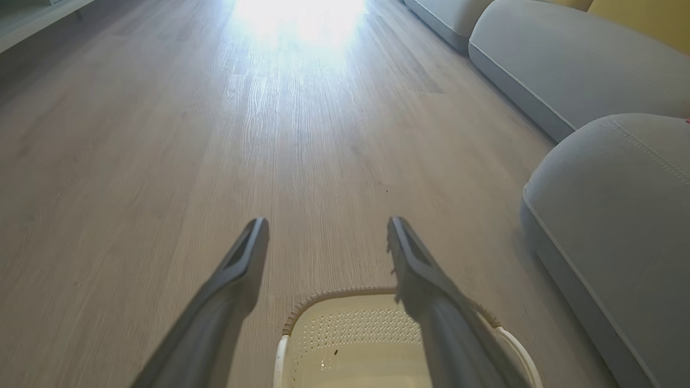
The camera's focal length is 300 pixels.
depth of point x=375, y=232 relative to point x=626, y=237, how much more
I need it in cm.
About 23 cm
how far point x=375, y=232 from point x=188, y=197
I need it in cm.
About 44 cm
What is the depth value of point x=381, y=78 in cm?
About 133 cm
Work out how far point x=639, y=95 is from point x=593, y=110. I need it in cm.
About 13 cm
